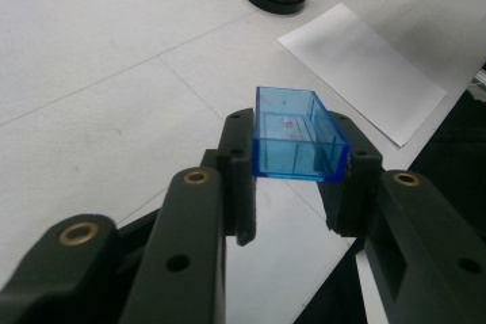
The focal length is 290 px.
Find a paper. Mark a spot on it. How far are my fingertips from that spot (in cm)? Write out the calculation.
Where the fingertips would meet: at (278, 150), depth ≈ 10.8 cm
Paper: at (336, 44), depth ≈ 29.0 cm
Forward = object depth - fingertip depth = 29.0 - 10.8 = 18.2 cm
Right of the fingertips ≈ 6.5 cm
Down from the fingertips ≈ -11.3 cm
Straight-line distance = √(forward² + right² + down²) = √(18.2² + 6.5² + (-11.3)²) = 22.4 cm
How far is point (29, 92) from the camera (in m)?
0.186
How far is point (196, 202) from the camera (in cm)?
7.1
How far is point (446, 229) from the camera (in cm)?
6.3
